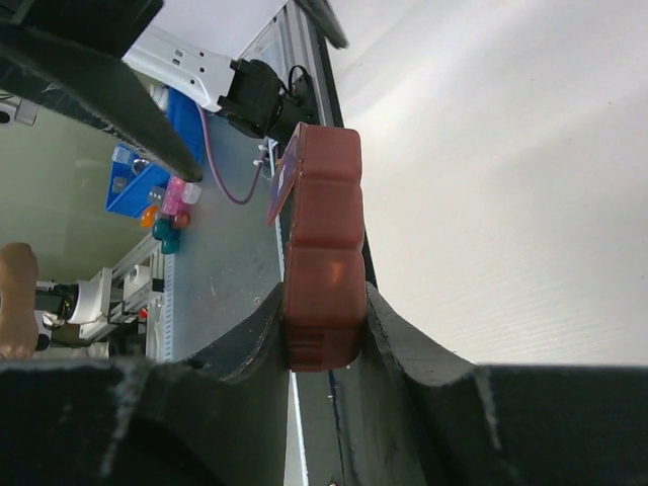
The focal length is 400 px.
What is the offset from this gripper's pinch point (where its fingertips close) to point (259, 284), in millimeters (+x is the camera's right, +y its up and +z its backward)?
(-105, -42, -461)

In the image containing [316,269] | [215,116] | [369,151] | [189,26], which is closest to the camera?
[316,269]

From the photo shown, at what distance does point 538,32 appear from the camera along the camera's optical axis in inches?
15.10

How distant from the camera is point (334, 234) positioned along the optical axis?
123 millimetres

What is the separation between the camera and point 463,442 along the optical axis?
0.042m

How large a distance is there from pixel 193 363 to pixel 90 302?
1.090 m

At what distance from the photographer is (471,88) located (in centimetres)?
42.3

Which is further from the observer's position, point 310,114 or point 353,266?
point 310,114

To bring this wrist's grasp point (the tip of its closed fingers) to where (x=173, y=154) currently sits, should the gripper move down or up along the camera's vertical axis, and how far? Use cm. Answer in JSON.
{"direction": "up", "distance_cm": 5.9}

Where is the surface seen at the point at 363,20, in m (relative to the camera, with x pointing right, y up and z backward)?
(0.051, 0.327, -0.572)

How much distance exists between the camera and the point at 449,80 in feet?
1.461

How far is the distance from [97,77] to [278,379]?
0.517 ft

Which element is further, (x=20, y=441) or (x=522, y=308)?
(x=522, y=308)

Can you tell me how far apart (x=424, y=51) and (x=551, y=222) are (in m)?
0.270

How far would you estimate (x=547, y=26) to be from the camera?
14.89 inches

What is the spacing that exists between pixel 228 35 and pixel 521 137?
0.645 metres

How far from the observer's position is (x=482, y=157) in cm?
39.7

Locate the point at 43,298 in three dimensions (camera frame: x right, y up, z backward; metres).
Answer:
(-0.696, -0.128, -0.953)

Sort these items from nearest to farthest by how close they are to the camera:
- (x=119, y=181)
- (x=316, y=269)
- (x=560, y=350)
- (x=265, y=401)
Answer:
1. (x=265, y=401)
2. (x=316, y=269)
3. (x=560, y=350)
4. (x=119, y=181)

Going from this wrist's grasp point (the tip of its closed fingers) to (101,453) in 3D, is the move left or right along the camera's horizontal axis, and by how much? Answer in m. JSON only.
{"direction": "left", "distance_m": 0.016}

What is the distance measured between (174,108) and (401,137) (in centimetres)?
55.5

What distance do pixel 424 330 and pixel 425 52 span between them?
0.331m

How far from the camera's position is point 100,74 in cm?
17.4

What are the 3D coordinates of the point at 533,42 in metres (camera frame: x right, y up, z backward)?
(0.201, 0.200, -0.385)

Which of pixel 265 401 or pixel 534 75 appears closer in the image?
pixel 265 401

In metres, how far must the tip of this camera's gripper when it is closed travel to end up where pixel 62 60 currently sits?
0.141

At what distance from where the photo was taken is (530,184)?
35.8cm
